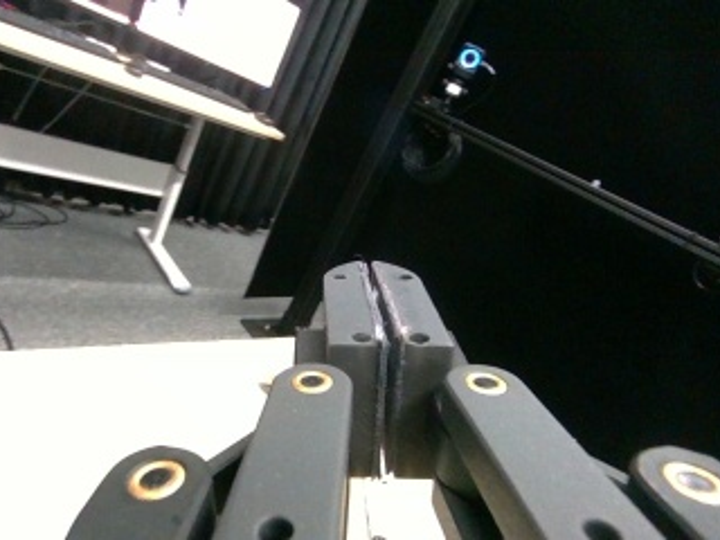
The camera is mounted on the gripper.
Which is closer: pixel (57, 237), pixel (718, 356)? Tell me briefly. Should be pixel (718, 356).
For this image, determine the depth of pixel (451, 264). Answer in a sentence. The camera is 1.66 metres from pixel (451, 264).
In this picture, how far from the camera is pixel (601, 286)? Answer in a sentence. I'd estimate 1.36 metres.
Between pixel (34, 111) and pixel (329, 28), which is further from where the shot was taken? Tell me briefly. pixel (329, 28)
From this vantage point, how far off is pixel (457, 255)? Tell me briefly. Maybe 1.64 metres.
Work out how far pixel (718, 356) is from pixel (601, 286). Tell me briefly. Roughly 0.29 metres in a straight line.
